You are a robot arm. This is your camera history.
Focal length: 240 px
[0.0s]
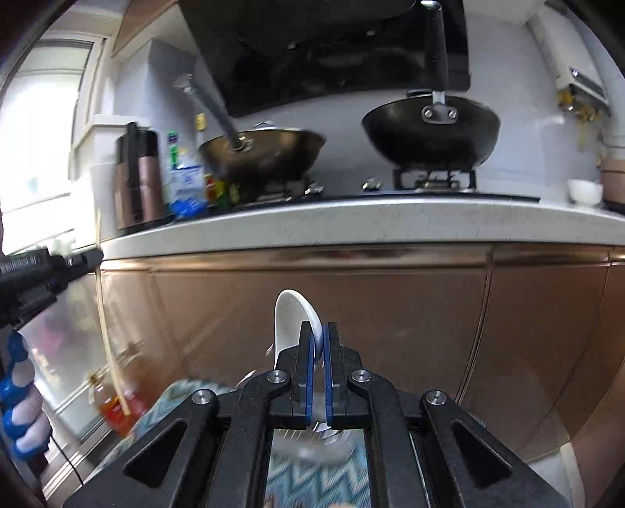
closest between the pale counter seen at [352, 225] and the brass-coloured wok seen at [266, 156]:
the pale counter
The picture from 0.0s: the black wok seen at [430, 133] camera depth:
13.4 inches
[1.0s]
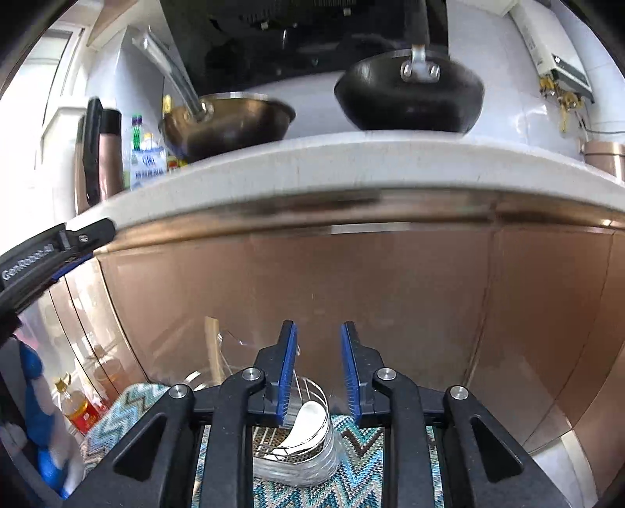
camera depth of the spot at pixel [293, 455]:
6.3 inches
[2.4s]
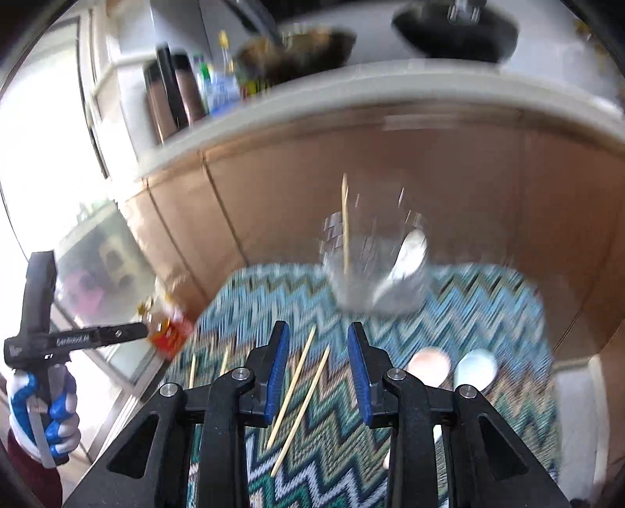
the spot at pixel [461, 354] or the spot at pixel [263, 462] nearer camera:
the spot at pixel [263, 462]
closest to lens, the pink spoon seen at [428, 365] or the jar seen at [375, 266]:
the pink spoon
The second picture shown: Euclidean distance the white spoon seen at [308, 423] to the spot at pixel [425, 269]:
7.0 inches
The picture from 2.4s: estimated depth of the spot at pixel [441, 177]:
11.9 inches
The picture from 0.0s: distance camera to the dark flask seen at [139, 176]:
15.8 inches
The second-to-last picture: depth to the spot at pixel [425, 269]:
8.4 inches
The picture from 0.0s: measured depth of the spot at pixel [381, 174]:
29.7 inches
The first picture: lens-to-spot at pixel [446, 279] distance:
10.1 inches
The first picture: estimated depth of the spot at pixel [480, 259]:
9.3 inches
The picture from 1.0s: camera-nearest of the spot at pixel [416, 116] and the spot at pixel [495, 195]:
the spot at pixel [495, 195]
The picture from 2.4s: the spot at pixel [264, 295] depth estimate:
17.9 inches
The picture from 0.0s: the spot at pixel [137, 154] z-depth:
14.9 inches
